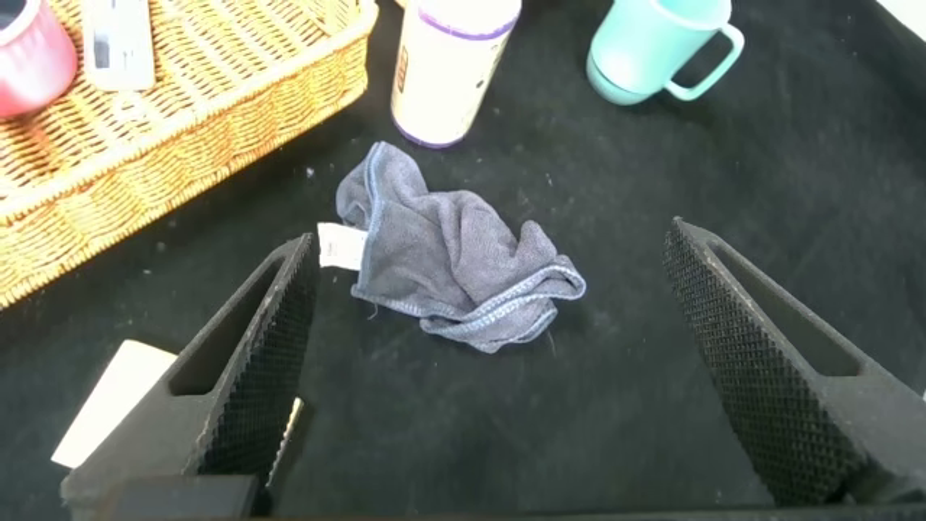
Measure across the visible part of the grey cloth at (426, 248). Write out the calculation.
Physical span ≈ 15.5 cm
Edges: (336, 200), (553, 318)
Span in the image = √((553 - 336)² + (318 - 200)²) = 247 px
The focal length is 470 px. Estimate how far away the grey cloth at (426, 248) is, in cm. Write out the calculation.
Distance = focal length × physical span / span in the image = 470 × 15.5 / 247 = 29.5 cm
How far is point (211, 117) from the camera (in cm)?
25.4
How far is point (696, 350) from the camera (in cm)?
33.3
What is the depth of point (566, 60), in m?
0.416
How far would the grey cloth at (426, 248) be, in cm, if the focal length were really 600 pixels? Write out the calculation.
Distance = focal length × physical span / span in the image = 600 × 15.5 / 247 = 37.7 cm
